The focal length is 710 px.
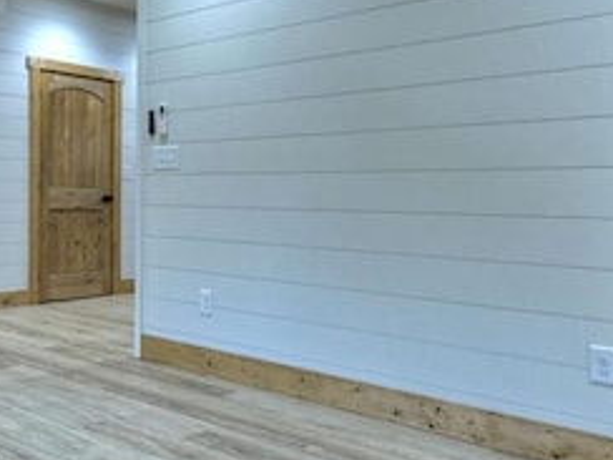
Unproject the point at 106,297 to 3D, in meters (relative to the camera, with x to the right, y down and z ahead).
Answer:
(-1.88, 0.63, 6.41)

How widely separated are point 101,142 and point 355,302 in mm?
3969

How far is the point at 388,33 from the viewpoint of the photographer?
10.4 feet

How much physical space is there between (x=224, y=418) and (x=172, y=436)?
0.33 meters

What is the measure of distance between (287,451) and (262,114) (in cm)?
165

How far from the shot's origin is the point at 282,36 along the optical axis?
11.5 feet

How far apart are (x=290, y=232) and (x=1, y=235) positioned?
320 centimetres

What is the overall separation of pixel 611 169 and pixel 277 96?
1.52 m

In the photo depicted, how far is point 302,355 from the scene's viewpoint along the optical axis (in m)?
3.47

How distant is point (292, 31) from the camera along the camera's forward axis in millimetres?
3465

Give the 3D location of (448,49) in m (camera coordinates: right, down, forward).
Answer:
(0.55, -0.75, 3.03)

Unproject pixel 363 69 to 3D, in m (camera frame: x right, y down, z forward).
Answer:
(0.23, -0.73, 3.26)

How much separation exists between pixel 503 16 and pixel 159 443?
83.7 inches

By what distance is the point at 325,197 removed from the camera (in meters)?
3.39

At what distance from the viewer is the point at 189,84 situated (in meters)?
3.88

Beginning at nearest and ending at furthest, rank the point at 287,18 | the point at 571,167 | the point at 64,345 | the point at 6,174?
the point at 571,167 → the point at 287,18 → the point at 64,345 → the point at 6,174

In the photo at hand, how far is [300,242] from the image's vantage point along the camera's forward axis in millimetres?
3477

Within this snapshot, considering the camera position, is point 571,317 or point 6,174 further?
point 6,174

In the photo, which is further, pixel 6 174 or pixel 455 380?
pixel 6 174

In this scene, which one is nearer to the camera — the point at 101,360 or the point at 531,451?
the point at 531,451

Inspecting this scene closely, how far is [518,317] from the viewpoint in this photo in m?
2.91

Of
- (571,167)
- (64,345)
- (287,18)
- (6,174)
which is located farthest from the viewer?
(6,174)

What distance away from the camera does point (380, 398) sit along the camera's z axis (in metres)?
3.23
